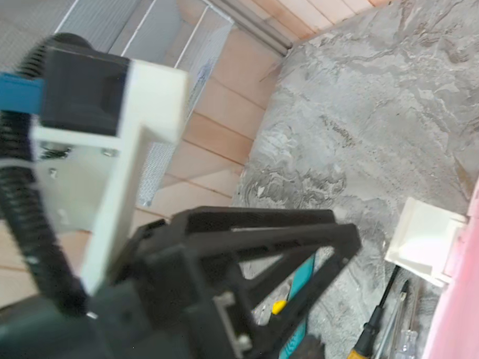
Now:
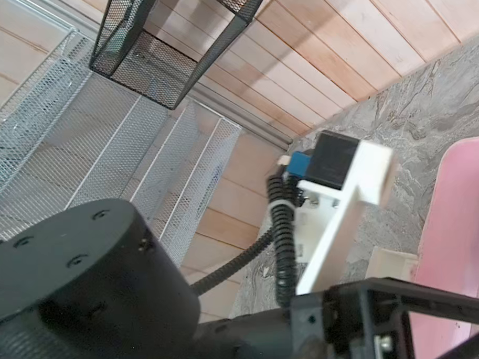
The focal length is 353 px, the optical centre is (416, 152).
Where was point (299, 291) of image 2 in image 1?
moved
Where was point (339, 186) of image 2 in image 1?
moved
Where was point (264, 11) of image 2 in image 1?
out of view
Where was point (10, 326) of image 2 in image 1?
moved
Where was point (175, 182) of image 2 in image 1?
hidden
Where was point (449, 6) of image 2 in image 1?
out of view
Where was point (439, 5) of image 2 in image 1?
out of view
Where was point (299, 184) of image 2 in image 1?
moved
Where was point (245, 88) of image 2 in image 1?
out of view
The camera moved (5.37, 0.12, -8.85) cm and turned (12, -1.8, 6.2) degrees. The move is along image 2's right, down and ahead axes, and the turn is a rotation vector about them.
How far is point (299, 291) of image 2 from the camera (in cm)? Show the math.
Match in image 1: it moved, so can't triangulate
Depth ≈ 16.1 cm
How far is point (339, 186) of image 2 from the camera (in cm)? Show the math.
Match in image 1: it moved, so can't triangulate
Depth ≈ 19.0 cm
